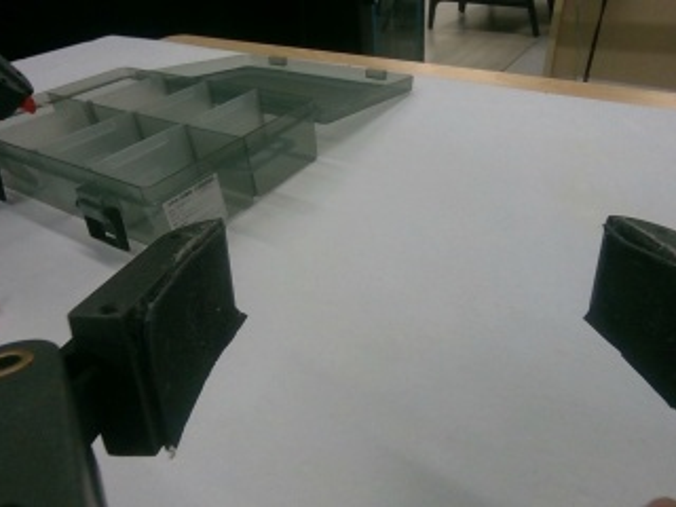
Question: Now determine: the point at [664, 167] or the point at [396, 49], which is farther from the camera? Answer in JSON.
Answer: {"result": "point at [396, 49]"}

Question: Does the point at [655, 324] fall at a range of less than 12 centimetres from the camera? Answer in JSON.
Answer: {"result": true}

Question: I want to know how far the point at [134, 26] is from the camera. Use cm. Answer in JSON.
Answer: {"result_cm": 99.3}

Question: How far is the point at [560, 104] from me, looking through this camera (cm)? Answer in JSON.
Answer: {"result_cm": 35.6}

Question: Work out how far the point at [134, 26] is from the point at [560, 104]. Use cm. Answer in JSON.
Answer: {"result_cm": 94.5}

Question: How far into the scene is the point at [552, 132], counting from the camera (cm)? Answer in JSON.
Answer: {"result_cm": 32.0}

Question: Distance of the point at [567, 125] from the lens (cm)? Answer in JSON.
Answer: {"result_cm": 32.5}

